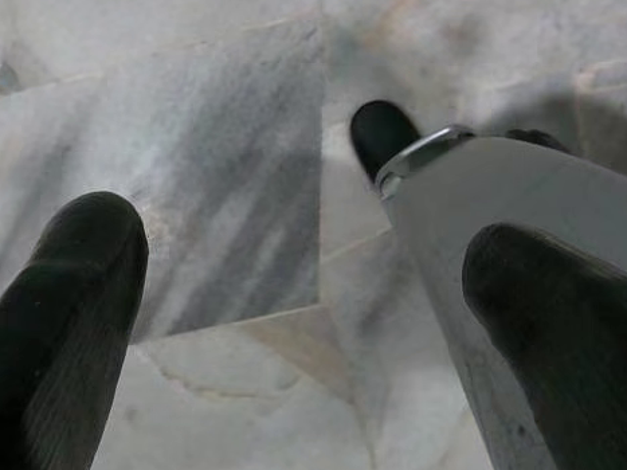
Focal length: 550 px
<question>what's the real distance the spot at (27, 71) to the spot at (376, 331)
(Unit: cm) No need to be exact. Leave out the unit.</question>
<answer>51</answer>
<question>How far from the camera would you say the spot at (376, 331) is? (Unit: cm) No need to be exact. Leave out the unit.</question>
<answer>64</answer>
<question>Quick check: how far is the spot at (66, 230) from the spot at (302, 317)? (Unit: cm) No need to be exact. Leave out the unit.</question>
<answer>56</answer>
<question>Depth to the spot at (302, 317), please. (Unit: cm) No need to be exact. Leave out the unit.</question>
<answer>64</answer>
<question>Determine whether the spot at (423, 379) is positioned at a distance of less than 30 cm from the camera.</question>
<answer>No</answer>
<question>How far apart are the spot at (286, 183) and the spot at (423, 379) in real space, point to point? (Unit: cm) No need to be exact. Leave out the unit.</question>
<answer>28</answer>
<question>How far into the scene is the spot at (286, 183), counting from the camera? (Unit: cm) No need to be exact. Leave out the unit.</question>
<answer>62</answer>
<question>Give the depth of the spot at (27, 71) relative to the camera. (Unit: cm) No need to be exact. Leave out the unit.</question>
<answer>60</answer>
